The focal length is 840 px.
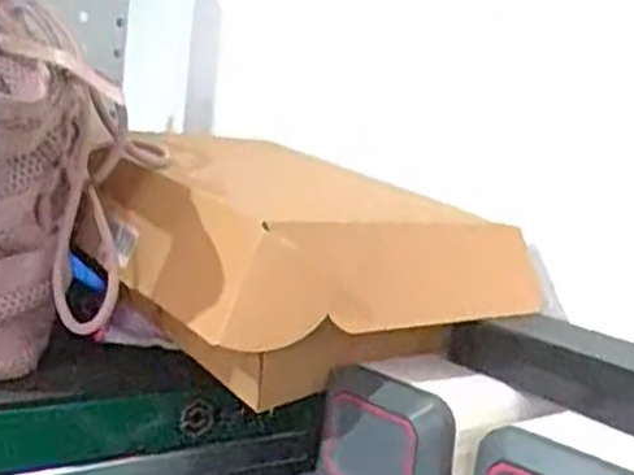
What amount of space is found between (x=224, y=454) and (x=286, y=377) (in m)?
0.12

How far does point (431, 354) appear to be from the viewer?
0.58m

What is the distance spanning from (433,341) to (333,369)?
71 millimetres

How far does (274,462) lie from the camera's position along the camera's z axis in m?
0.65

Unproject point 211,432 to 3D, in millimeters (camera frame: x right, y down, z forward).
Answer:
(-81, 150, 644)

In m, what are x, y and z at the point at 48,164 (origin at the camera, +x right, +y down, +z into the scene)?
(-0.179, -0.049, 0.562)

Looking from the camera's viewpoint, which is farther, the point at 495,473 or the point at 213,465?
the point at 213,465

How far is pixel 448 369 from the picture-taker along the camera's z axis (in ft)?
1.88

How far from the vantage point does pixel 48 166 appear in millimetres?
570

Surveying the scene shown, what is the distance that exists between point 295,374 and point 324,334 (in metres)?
0.04

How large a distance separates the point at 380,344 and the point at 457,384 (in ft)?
0.19

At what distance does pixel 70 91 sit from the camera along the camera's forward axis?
53.6 cm

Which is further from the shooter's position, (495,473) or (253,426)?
(253,426)

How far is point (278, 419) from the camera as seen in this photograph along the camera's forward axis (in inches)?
25.76

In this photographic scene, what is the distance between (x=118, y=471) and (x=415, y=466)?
21.8 cm

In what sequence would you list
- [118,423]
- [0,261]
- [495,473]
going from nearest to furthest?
[495,473]
[0,261]
[118,423]

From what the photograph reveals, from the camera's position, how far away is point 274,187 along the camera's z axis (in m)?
0.71

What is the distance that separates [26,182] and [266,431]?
0.27 metres

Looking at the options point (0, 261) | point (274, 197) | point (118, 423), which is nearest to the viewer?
point (0, 261)

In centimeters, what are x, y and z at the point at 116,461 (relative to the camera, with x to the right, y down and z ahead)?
(-14.4, 16.1, 60.3)

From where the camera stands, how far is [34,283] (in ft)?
1.83

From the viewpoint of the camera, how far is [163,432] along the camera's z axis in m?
0.62

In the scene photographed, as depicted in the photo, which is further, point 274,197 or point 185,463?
point 274,197
